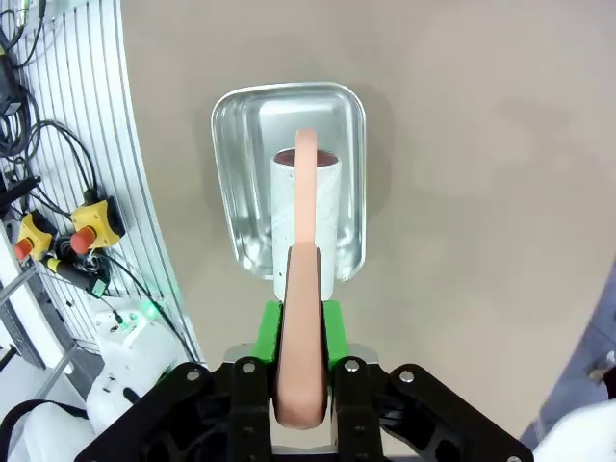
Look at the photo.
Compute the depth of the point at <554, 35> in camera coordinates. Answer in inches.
It's 9.3 in away.
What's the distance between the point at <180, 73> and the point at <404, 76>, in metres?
Roughly 0.219 m.
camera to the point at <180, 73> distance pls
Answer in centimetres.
The depth is 31.0 cm.
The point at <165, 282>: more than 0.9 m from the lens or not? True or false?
false
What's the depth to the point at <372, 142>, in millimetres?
Looks like 323 mm.
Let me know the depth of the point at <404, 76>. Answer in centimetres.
Depth: 28.7 cm.
